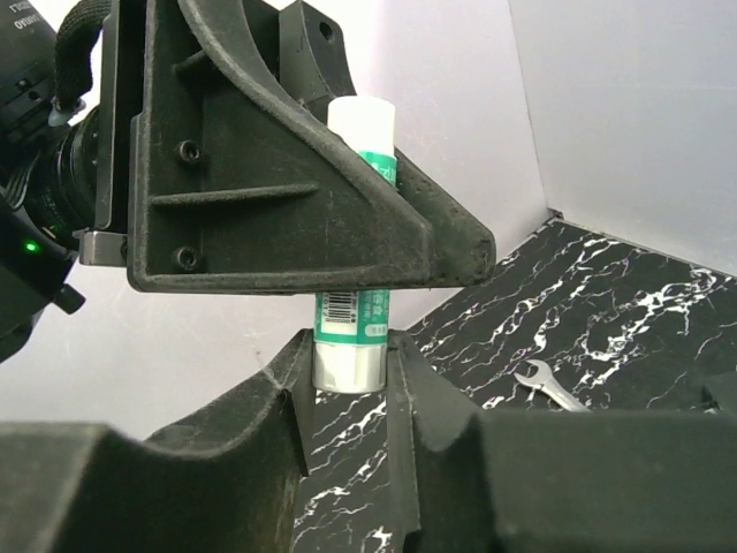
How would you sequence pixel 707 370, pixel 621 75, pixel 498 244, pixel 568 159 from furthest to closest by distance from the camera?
pixel 498 244 → pixel 568 159 → pixel 621 75 → pixel 707 370

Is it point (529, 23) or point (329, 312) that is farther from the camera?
point (529, 23)

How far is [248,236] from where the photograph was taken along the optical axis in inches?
5.14

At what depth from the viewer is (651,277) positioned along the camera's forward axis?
2.257ft

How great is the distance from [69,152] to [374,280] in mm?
150

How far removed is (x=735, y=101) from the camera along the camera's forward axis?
55.7 cm

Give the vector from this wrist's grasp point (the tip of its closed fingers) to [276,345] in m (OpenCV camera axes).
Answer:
(-0.128, 0.081, 0.583)

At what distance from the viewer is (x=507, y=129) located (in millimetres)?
810

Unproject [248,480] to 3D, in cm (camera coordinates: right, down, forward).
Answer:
(-1.6, 2.7, 6.7)

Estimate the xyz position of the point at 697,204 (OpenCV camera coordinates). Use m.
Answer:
(0.443, -0.097, 0.660)

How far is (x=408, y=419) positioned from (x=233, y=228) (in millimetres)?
77

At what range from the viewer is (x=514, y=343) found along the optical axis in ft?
2.230

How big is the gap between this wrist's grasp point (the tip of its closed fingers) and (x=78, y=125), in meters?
0.137

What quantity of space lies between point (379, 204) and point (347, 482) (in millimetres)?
561

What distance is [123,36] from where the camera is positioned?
0.146 metres

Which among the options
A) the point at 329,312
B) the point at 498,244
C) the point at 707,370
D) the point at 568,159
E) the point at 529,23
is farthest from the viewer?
the point at 498,244

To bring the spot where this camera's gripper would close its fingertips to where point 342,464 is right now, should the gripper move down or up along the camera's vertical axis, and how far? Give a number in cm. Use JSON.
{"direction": "down", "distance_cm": 21.6}

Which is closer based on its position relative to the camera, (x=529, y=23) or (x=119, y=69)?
(x=119, y=69)

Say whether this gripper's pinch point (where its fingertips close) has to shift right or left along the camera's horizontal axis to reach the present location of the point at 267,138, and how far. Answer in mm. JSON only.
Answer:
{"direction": "left", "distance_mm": 20}

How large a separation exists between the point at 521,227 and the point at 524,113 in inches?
7.73

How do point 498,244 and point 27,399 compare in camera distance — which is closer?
point 27,399

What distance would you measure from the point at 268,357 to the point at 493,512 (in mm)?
724

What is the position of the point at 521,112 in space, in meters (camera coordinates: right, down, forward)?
(0.250, -0.269, 0.813)

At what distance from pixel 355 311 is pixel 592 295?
25.94 inches

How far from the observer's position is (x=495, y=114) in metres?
0.789

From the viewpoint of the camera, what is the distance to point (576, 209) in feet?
2.796

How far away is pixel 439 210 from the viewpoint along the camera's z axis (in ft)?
0.418
